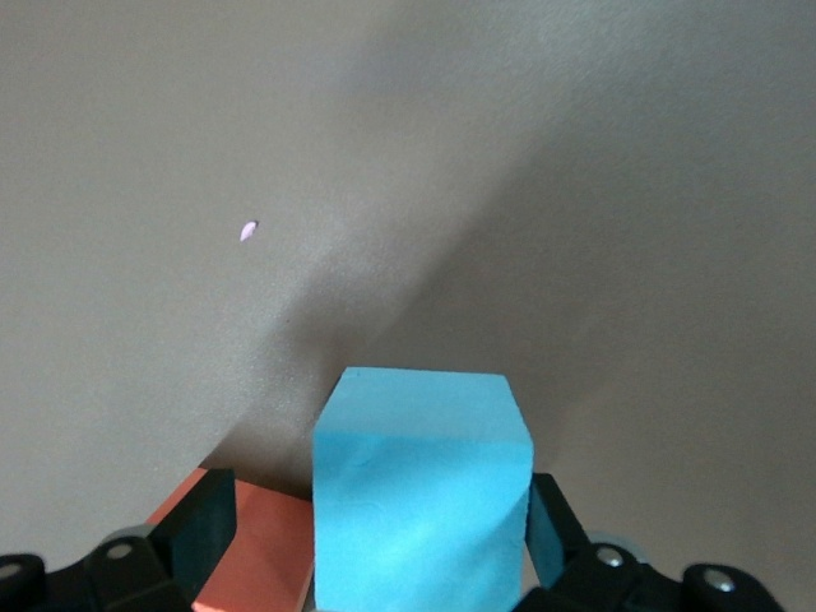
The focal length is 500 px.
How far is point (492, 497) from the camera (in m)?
0.138
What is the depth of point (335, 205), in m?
0.181
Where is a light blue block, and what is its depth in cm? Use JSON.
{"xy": [423, 453], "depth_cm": 13.6}
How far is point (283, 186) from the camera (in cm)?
18.1
